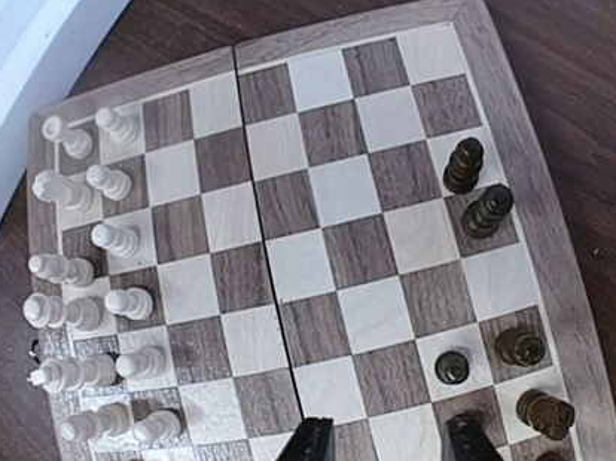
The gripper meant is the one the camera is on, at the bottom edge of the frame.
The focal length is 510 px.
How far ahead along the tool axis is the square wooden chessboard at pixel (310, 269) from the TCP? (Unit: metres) 0.131 metres
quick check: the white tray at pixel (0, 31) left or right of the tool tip Left
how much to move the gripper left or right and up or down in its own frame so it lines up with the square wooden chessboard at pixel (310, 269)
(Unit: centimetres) Left 3.4 centimetres; down 4.7 centimetres
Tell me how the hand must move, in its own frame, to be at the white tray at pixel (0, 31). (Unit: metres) Left 0.281 metres; up 0.066 metres; forward 0.243 metres
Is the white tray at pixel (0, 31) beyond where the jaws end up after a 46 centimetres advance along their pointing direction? No
